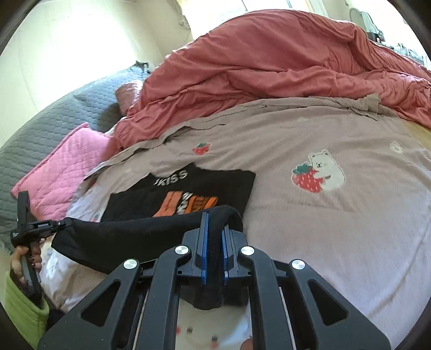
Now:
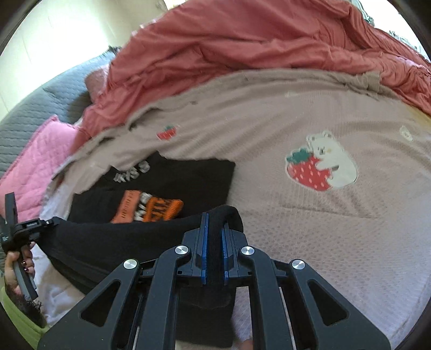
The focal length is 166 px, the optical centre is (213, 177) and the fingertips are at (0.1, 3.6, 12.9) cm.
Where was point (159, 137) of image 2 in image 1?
[195, 152]
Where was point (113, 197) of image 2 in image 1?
[156, 196]
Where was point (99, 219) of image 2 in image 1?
[141, 214]
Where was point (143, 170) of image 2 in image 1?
[182, 176]
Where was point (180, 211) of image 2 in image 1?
[214, 205]
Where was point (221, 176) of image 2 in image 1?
[244, 182]
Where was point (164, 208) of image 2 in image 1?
[202, 203]
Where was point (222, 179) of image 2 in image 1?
[245, 185]
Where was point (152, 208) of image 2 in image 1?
[192, 204]
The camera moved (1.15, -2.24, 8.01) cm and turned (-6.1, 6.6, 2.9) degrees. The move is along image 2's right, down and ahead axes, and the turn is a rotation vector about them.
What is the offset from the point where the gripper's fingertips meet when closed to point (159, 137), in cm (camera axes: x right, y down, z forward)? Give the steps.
In image 1: (195, 152)
Lens distortion: too large to triangulate
Estimated depth: about 33.9 cm
Right of the camera: about -11.7 cm
Down from the camera: about -8.6 cm
Offset = (right, down, depth) - fingertips = (-11.7, -8.6, 33.9) - (0.1, 3.6, 12.9) = (-11.8, -12.2, 21.0) cm
Between the fingers? no
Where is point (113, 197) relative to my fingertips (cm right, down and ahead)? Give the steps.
In image 1: (156, 196)
Lens distortion: too large to triangulate
Estimated depth: about 25.6 cm
Right of the camera: about -17.9 cm
Down from the camera: about 3.6 cm
Offset = (right, down, depth) - fingertips = (-17.9, 3.6, 25.6) - (0.1, 3.6, 12.9) = (-18.0, 0.0, 12.7) cm
Between the fingers? no
